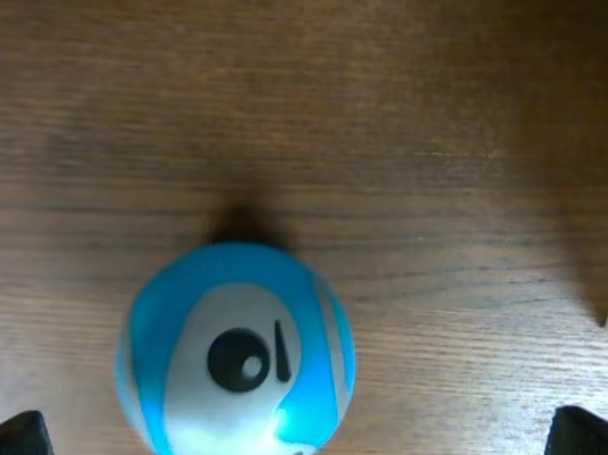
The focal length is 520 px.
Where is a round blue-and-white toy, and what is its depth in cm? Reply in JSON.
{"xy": [234, 350], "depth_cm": 10.6}
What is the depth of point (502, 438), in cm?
17.9
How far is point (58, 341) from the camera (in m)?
0.17
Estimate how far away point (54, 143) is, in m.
0.15
